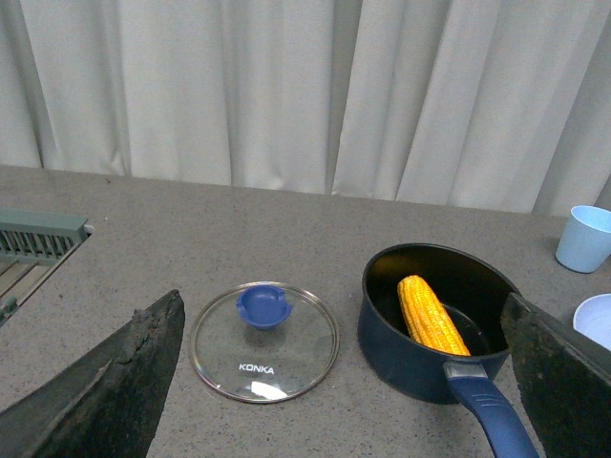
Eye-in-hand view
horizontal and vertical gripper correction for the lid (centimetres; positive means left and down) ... 5.5, 25.3
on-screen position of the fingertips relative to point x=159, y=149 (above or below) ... below
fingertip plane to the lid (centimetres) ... 23.4
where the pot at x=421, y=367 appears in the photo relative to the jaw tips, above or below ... below
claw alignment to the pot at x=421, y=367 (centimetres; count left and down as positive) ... -9.8, 21.5
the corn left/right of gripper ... right
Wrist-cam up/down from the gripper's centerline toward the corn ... down
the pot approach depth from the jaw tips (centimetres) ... 16.4
